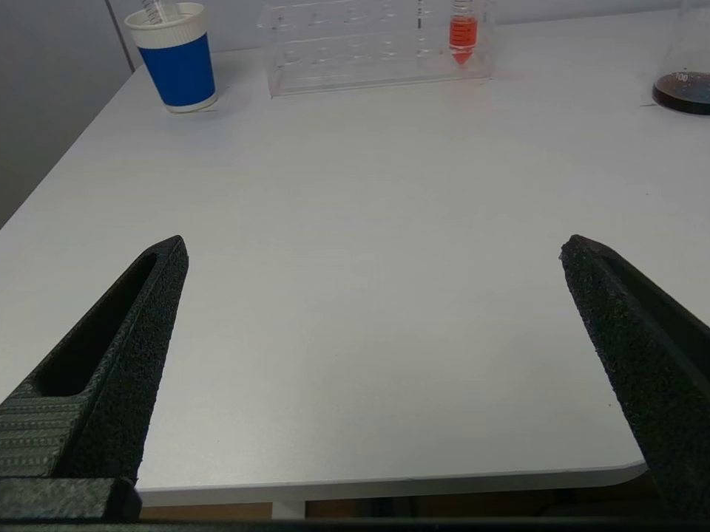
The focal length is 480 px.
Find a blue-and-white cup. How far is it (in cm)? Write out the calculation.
Location: (171, 41)
Edge pixels: (146, 65), (209, 51)
Span in the image = sqrt((209 - 146)**2 + (65 - 51)**2) = 65 px
Physical span ~ 6.5 cm
Distance = focal length * physical span / span in the image = 480 * 6.5 / 65 = 48.0 cm
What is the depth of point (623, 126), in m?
0.409
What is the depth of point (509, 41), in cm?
59.4
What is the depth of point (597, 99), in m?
0.452
